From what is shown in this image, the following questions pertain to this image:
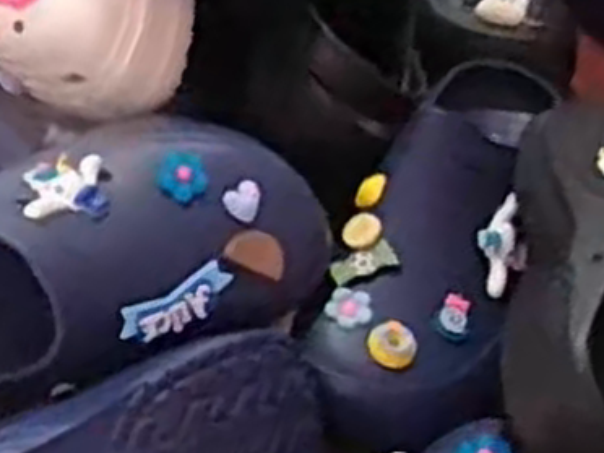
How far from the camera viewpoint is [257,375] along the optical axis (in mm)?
579

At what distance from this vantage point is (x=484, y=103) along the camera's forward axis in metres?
0.830

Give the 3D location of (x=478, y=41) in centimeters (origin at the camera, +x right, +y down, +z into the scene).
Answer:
(11.2, -11.9, 84.9)

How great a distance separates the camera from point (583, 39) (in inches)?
33.15

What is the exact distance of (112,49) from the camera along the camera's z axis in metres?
0.646

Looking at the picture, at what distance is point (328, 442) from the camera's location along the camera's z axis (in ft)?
2.006

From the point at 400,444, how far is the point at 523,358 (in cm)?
7.8

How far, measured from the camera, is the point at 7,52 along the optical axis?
0.673 m

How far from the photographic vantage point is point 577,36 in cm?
84.6

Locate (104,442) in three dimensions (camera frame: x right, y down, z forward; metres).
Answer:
(-0.084, 0.092, 0.523)

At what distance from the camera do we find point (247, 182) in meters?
0.624

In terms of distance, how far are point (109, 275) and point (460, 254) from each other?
0.633 ft

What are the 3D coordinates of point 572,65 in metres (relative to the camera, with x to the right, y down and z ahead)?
(0.171, -0.101, 0.841)

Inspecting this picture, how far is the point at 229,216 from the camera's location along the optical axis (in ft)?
2.027
